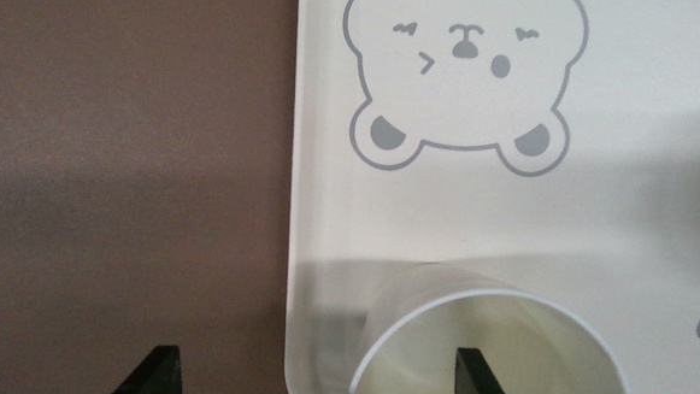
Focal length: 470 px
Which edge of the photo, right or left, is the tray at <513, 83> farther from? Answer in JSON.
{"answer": "left"}
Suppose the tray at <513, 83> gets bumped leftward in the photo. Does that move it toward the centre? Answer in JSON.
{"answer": "yes"}
